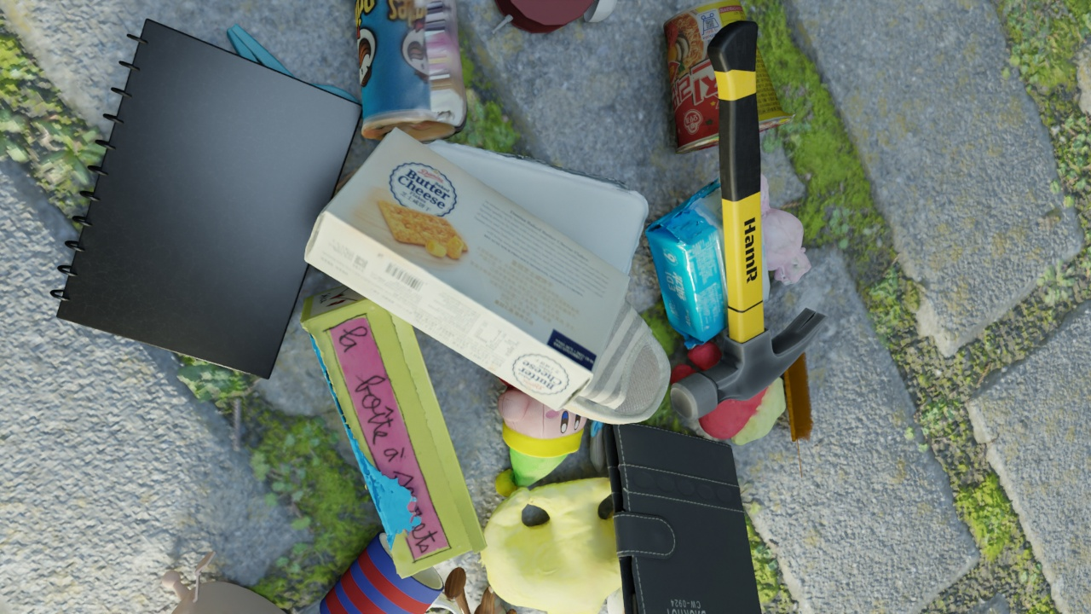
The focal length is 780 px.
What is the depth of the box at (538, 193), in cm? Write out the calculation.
Opposite edges: (428, 144), (629, 272)
True span ~ 20.4 cm
Span in pixels = sqrt((629 - 428)**2 + (272 - 144)**2) = 238 px
Depth = focal length * true span / span in pixels = 780 * 20.4 / 238 = 66.9 cm
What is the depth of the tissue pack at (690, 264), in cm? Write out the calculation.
Opposite edges: (684, 201), (691, 348)
True span ~ 13.2 cm
Span in pixels = sqrt((691 - 684)**2 + (348 - 201)**2) = 147 px
Depth = focal length * true span / span in pixels = 780 * 13.2 / 147 = 70.0 cm
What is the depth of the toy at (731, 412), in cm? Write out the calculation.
Opposite edges: (672, 368), (773, 425)
True span ~ 11.2 cm
Span in pixels = sqrt((773 - 672)**2 + (425 - 368)**2) = 116 px
Depth = focal length * true span / span in pixels = 780 * 11.2 / 116 = 75.3 cm
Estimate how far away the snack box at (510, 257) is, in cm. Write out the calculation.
Opposite edges: (340, 190), (604, 350)
True span ~ 21.9 cm
Span in pixels = sqrt((604 - 340)**2 + (350 - 190)**2) = 309 px
Depth = focal length * true span / span in pixels = 780 * 21.9 / 309 = 55.3 cm
